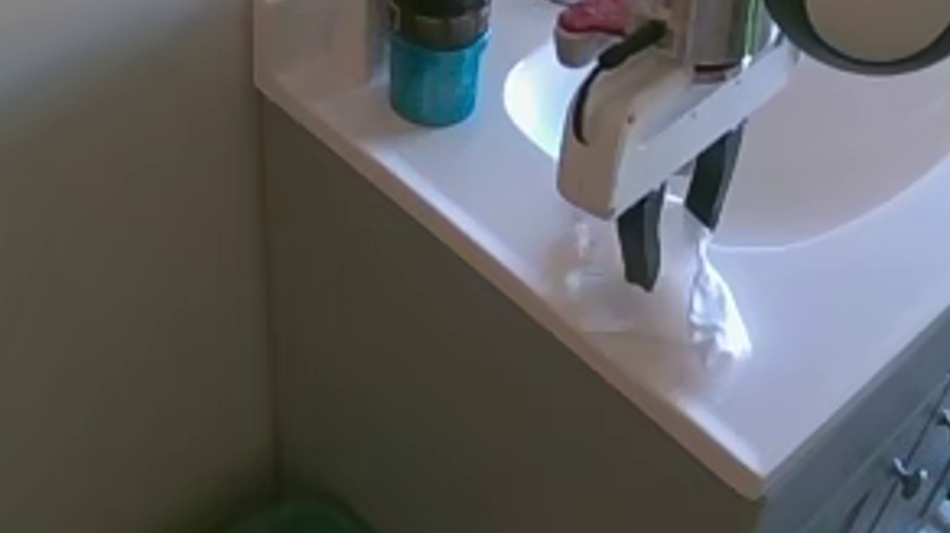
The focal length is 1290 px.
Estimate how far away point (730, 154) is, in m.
0.795
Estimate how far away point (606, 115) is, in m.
0.658
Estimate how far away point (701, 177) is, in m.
0.813
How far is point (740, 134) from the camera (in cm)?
79.4
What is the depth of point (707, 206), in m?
0.821
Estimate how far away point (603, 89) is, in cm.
65.6
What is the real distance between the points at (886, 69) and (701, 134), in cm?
18.2
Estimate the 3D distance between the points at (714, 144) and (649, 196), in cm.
8.0
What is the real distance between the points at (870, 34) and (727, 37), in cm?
13.2
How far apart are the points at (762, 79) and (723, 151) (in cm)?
5.2
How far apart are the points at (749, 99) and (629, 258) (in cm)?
12.0
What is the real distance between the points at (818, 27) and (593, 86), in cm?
13.6
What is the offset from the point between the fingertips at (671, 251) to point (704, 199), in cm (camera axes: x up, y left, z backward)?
3.3, -2.1, -0.3
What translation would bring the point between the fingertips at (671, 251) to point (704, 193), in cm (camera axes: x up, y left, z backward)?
3.7, -2.1, 0.0
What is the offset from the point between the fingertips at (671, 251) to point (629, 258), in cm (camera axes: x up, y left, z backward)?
-0.2, 2.8, 3.6
